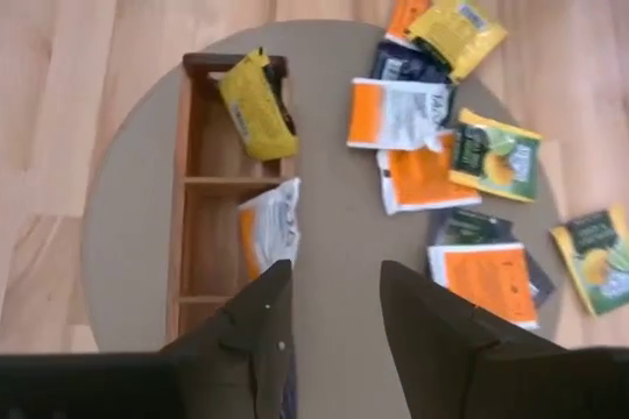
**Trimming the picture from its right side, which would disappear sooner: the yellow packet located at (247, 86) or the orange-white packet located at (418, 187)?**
the orange-white packet

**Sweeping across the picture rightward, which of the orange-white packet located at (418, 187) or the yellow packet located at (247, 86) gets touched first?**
the yellow packet

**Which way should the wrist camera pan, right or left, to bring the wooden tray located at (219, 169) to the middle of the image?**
left

